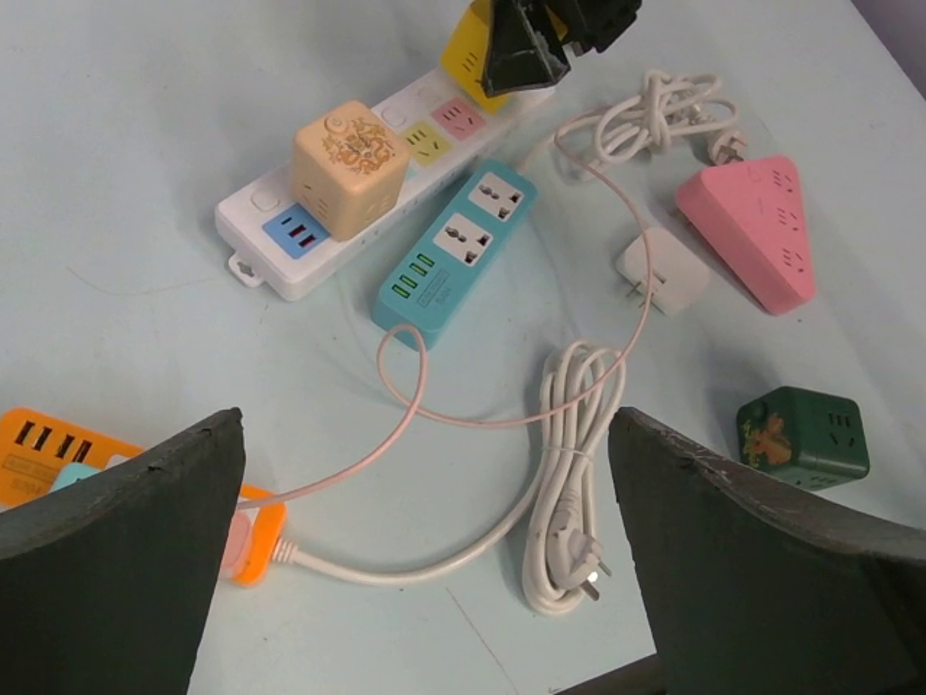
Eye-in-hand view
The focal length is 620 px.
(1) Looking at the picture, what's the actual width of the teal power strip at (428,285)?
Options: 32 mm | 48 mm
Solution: 48 mm
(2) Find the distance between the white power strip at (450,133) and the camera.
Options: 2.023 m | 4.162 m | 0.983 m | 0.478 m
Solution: 0.478 m
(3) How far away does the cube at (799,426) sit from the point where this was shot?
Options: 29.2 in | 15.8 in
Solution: 15.8 in
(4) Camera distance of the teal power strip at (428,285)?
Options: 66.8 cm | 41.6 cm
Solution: 41.6 cm
